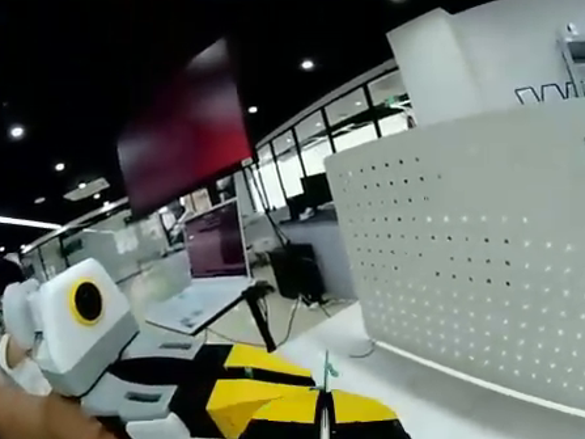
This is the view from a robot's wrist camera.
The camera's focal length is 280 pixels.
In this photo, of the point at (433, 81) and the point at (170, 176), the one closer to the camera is the point at (170, 176).
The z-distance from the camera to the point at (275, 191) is 6.2m.
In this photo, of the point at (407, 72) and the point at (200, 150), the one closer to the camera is the point at (200, 150).
